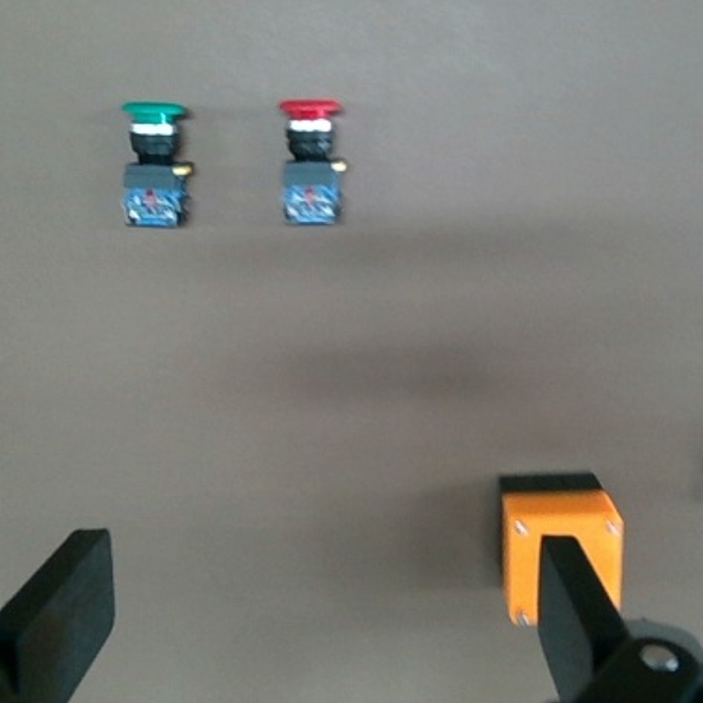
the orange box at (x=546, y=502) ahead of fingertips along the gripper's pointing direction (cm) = 31.8
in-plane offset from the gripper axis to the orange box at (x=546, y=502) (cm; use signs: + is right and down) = (12.7, 12.4)
